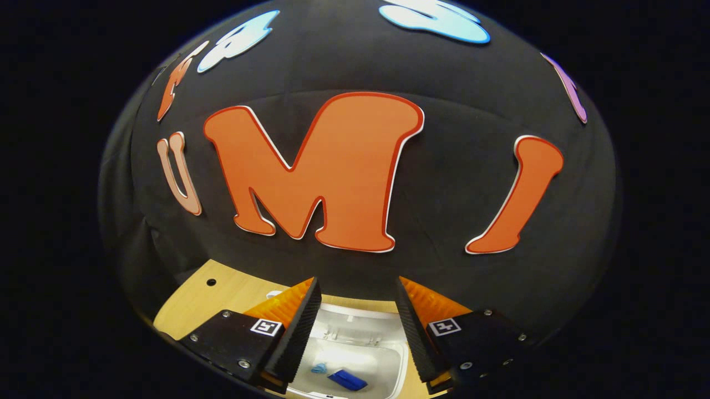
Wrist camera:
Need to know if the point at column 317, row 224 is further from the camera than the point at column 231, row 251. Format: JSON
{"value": false}

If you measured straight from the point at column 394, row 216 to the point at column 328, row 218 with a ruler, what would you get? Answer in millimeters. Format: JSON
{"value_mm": 101}

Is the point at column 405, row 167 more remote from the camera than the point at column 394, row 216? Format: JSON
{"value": false}

